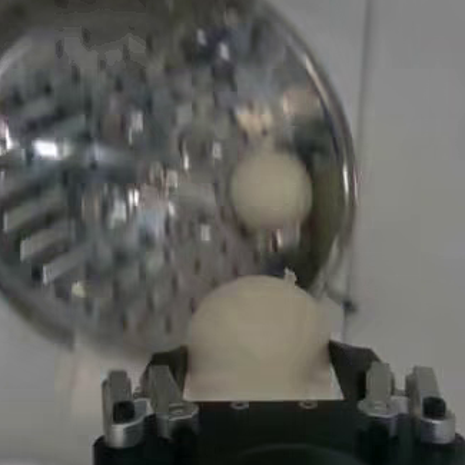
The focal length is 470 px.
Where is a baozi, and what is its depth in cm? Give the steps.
Pixel: (271, 188)
Edges: (271, 149), (271, 231)
Span in the image = 231 − 149 = 82 px
Physical span ≈ 7.2 cm
Distance from the camera = focal length × physical span ÷ span in the image = 470 × 7.2 ÷ 82 = 41.3 cm
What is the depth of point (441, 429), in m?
0.15
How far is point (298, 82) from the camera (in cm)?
41.6
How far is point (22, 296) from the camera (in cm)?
32.0
